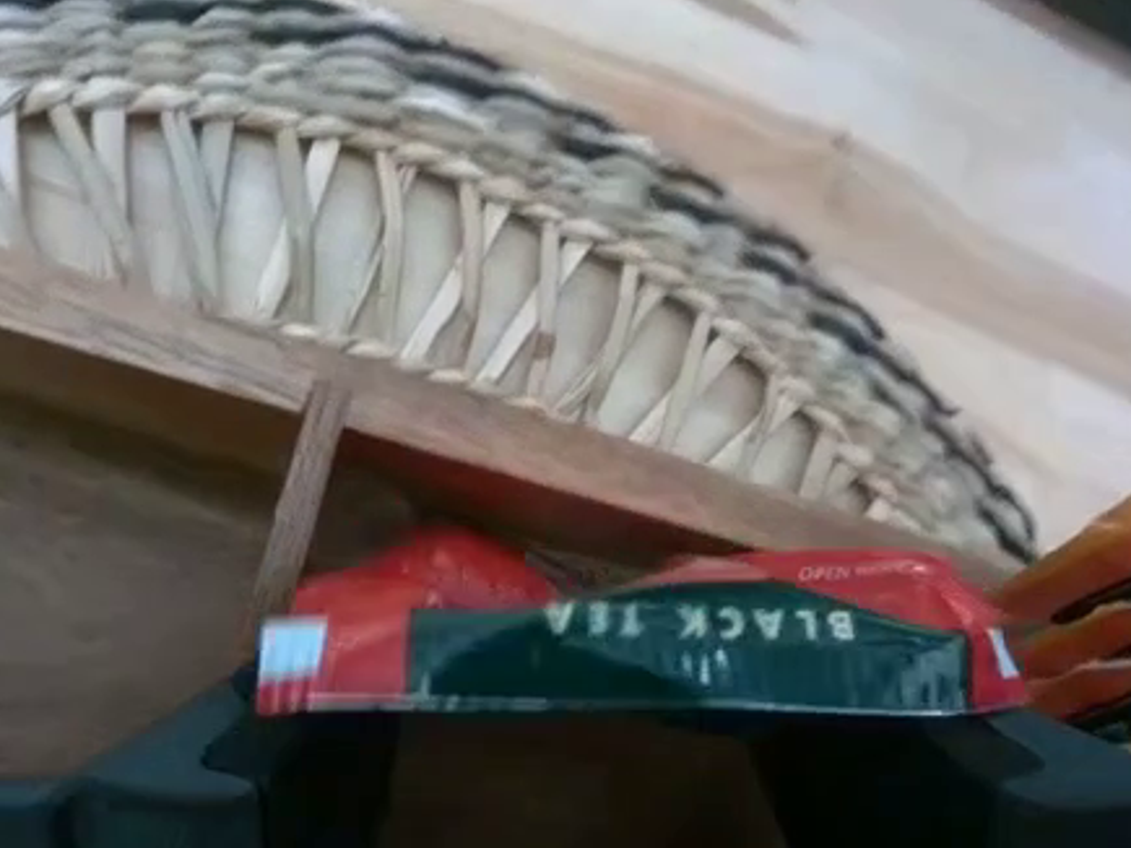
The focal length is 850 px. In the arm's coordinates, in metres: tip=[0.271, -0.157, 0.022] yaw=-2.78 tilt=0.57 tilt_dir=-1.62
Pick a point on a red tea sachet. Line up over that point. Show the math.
Red tea sachet: at (627, 669)
Going straight down, the gripper lands at: (496, 600)
Offset right in the image ~ -0.011 m, ignoring height (the point only appears right of the landing spot because of the viewpoint)
Offset up in the image ~ -0.004 m
Image right, in the arm's axes = (cos(yaw), sin(yaw)) = (cos(-2.78), sin(-2.78)) = (-0.935, -0.354)
Image up, in the arm's axes = (-sin(yaw), cos(yaw)) = (0.354, -0.935)
Move = offset right * image right + offset up * image up = -0.011 * (-0.935, -0.354) + (-0.004) * (0.354, -0.935) = (0.009, 0.008) m
Target = tip + move = (0.271, -0.157) + (0.009, 0.008) = (0.280, -0.149) m
Distance to move = sqrt(0.009**2 + 0.008**2) = 0.012 m
Lined up already (within 0.02 m)? 0.012 < 0.02, so yes
